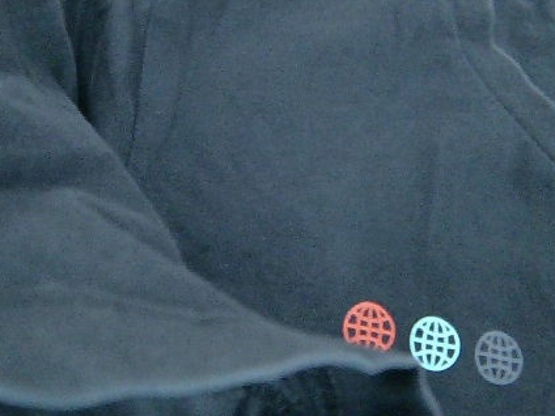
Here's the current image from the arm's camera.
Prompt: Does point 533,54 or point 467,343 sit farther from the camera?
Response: point 533,54

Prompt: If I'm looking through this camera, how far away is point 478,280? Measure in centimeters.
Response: 26.7

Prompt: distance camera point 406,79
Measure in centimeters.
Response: 28.1

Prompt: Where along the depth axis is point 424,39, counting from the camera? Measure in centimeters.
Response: 28.5

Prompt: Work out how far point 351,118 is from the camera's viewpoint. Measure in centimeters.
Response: 27.2

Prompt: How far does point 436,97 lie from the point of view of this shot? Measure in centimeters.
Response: 28.2

